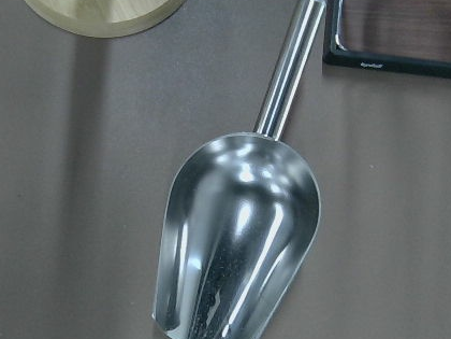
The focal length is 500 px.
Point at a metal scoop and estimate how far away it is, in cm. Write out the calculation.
Location: (239, 254)
Endpoints: (202, 146), (320, 205)
Size in pixels = √((320 − 202)² + (205 − 146)²) = 132 px
Physical size ≈ 8.3 cm
Depth = focal length × physical size ÷ size in pixels = 500 × 8.3 ÷ 132 = 31.4 cm
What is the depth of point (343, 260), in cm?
35.6
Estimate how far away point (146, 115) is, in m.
0.361
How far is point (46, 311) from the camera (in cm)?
34.6
